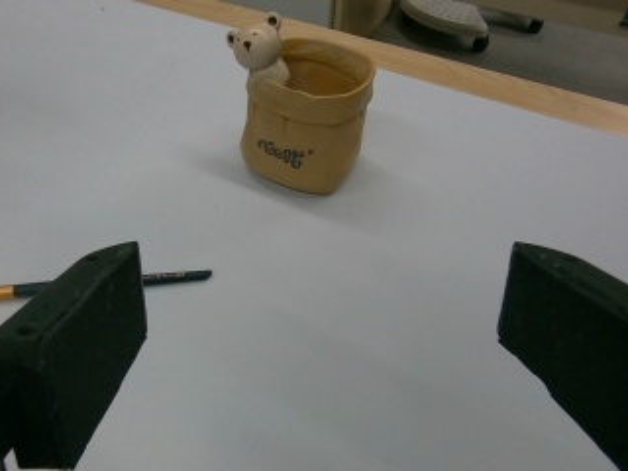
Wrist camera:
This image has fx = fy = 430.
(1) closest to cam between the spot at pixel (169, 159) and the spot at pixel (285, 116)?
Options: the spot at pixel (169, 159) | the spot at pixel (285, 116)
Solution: the spot at pixel (285, 116)
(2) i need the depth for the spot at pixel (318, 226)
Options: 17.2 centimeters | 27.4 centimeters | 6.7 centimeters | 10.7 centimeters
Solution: 27.4 centimeters
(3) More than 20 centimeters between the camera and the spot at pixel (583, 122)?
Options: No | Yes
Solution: Yes
